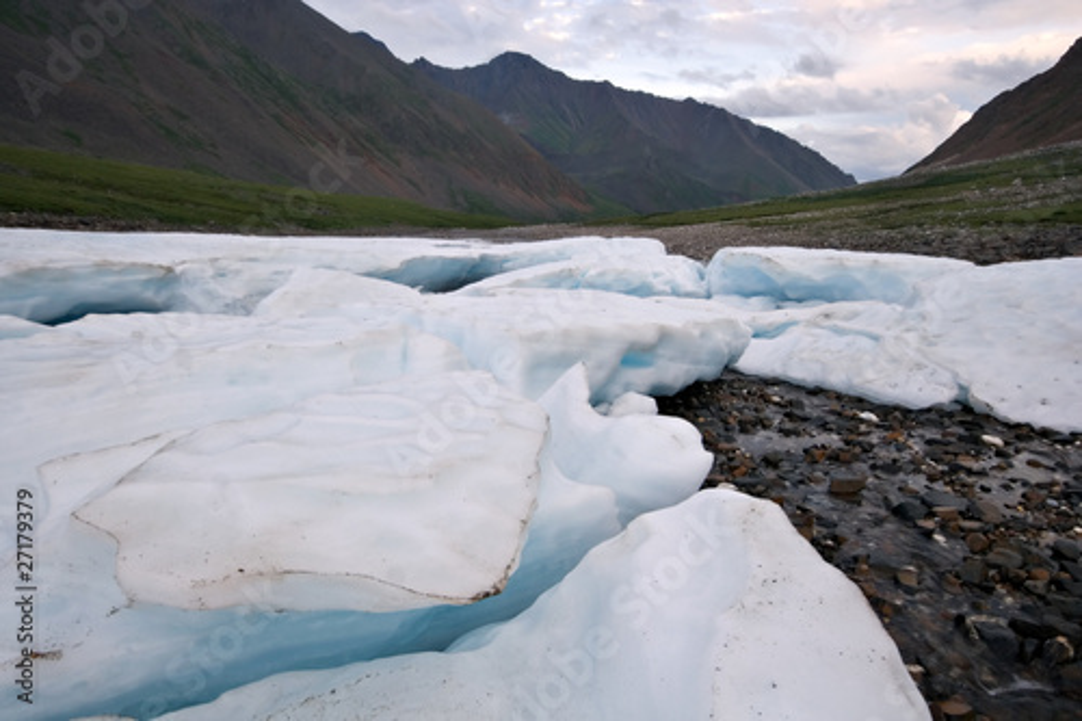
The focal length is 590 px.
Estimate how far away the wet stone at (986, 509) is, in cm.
587.1
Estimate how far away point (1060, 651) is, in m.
4.059
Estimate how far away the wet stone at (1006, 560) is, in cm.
507.8
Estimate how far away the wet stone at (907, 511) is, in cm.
595.1
